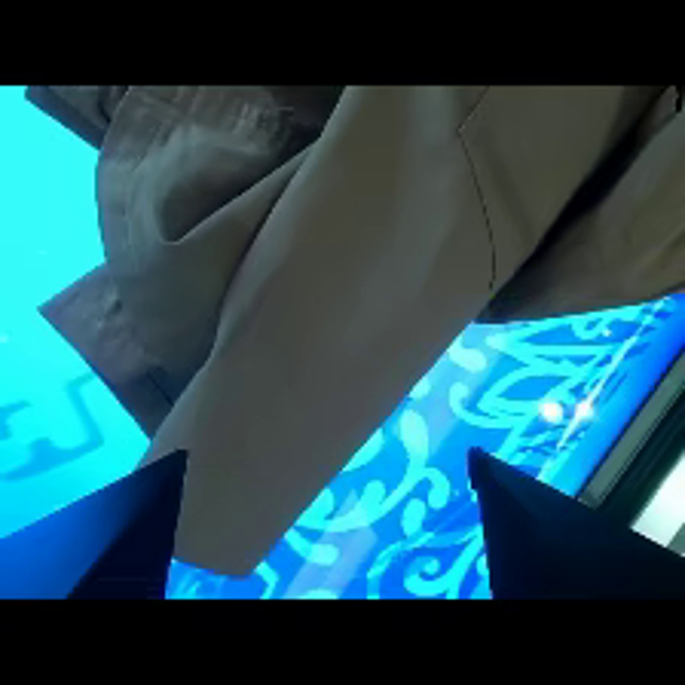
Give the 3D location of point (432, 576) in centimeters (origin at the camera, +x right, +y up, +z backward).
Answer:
(5.8, -11.3, -37.5)

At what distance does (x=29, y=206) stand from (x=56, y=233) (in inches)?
0.72

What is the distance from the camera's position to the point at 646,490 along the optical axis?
1.221ft

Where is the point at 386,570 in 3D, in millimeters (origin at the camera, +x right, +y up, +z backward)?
(34, -109, -371)

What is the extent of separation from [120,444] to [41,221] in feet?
0.432

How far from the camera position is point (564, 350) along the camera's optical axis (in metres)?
0.355

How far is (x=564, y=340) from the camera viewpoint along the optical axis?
35.4cm

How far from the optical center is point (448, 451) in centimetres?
36.0

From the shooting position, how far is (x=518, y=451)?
36.5cm

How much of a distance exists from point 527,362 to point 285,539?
0.146m

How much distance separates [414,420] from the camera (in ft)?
1.161

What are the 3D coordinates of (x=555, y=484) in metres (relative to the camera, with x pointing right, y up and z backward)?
(0.119, -0.066, -0.372)

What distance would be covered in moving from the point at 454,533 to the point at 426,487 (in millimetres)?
30

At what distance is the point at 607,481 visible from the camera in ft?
1.226

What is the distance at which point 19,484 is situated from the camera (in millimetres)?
416

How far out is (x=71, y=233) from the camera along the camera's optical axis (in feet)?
1.227

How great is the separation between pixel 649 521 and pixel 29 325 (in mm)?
341

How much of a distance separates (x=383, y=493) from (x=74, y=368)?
0.608ft
